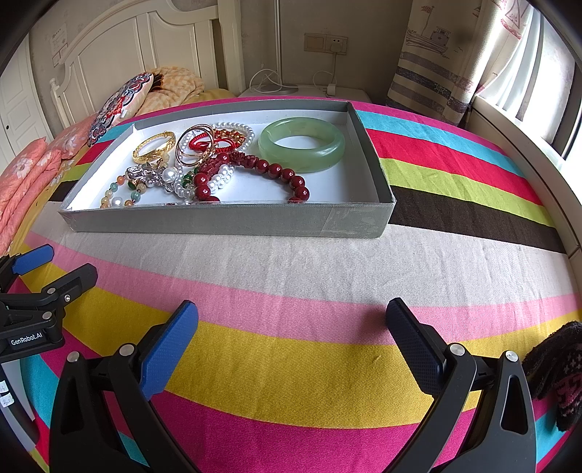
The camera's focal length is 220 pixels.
pixel (x=376, y=137) range from camera (meters):
0.22
viewer distance to pixel (x=327, y=388) (meters):
0.09
pixel (x=425, y=115) depth from viewpoint (meters):
0.49
foreground pick, pixel (x=354, y=182) vs pixel (x=278, y=417):
pixel (x=278, y=417)
camera range to pixel (x=354, y=234) (meters):
0.13
pixel (x=376, y=137) → pixel (x=426, y=217) length (meters):
0.12
